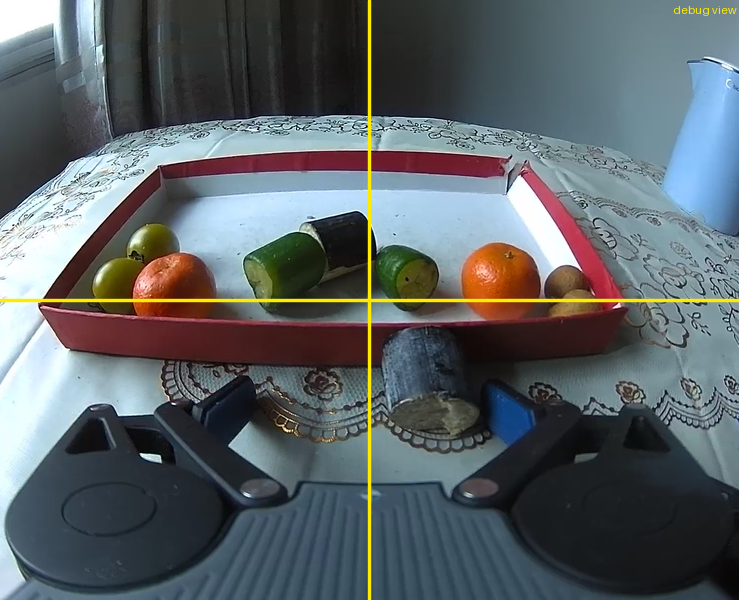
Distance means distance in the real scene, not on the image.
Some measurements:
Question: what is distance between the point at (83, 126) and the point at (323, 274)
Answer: 701 mm

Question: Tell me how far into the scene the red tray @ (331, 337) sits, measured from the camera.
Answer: 149 mm

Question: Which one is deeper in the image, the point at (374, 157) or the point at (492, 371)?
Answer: the point at (374, 157)

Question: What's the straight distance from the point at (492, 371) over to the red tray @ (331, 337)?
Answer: 77 mm

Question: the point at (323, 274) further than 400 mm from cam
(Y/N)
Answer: N

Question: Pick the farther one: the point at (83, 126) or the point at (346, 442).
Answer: the point at (83, 126)

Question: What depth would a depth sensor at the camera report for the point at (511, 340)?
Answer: 155 mm

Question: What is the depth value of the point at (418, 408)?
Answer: 130 mm

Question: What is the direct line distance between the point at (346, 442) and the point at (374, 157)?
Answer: 226 mm

